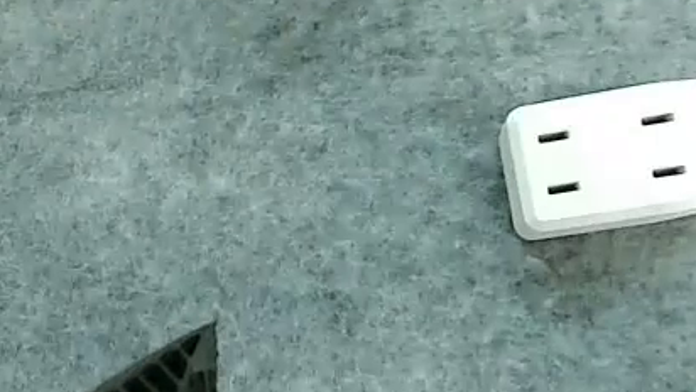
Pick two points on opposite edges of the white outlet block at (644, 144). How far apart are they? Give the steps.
True size ~ 3.0 cm
Endpoints: (635, 87), (658, 220)
Size in pixels = sqrt((658 - 635)**2 + (220 - 87)**2) = 135 px
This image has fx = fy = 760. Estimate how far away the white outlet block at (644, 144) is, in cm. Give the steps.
Depth = focal length * true size / size in pixels = 760 * 3.0 / 135 = 16.9 cm
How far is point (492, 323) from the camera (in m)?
0.186
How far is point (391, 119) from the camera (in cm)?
20.3
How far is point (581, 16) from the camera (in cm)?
19.5
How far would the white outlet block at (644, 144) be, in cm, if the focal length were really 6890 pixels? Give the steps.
Depth = focal length * true size / size in pixels = 6890 * 3.0 / 135 = 153.1 cm
